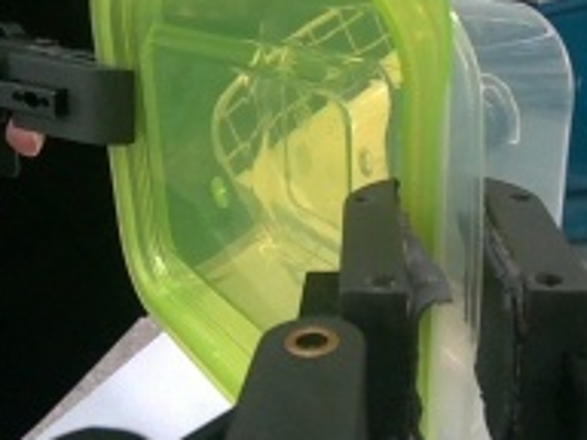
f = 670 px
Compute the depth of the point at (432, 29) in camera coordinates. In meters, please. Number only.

0.086

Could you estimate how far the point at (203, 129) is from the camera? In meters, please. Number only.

0.192

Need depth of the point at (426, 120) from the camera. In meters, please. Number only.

0.089

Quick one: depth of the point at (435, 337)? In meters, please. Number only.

0.094

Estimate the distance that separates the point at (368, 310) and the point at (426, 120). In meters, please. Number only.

0.030

